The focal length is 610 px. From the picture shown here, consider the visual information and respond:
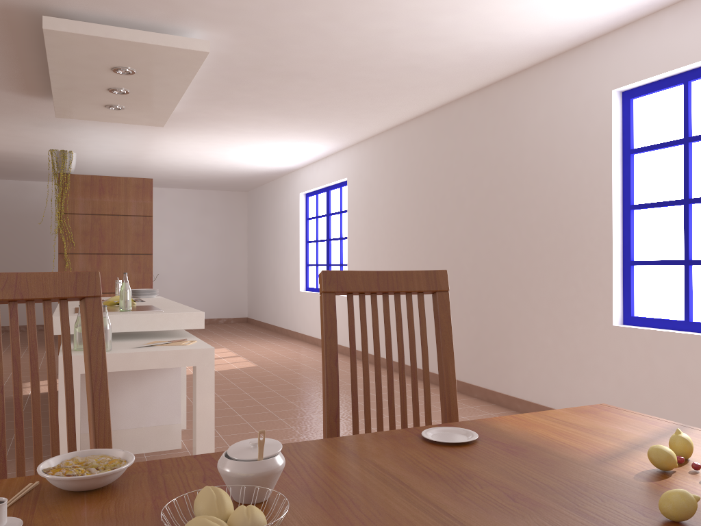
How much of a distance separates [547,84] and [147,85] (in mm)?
2812

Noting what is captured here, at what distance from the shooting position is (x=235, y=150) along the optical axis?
7458 millimetres

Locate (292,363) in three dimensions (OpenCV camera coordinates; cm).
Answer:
(-64, 111, 671)

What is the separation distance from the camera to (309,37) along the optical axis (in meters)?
3.78

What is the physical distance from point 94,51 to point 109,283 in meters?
3.12

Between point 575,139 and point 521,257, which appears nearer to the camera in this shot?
point 575,139

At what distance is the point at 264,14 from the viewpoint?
3433 mm

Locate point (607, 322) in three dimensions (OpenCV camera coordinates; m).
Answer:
(1.58, 0.37, 3.73)

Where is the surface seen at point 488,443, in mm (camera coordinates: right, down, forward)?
(258, 337, 1135)

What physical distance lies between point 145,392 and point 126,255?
10.3 feet

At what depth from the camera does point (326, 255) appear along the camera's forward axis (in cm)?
818

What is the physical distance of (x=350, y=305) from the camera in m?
1.50

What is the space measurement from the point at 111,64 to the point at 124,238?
274cm

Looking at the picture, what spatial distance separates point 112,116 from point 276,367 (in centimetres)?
294

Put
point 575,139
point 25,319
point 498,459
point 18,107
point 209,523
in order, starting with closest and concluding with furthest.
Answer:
point 209,523, point 498,459, point 575,139, point 18,107, point 25,319

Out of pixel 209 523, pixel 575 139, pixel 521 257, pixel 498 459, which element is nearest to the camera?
pixel 209 523

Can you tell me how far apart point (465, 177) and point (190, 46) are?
8.17 ft

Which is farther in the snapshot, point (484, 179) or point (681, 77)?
point (484, 179)

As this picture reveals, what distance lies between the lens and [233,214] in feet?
37.8

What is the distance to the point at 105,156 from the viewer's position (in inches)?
310

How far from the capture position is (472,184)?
16.4 feet

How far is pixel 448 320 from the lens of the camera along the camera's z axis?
1.53 meters

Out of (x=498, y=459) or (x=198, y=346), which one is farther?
(x=198, y=346)
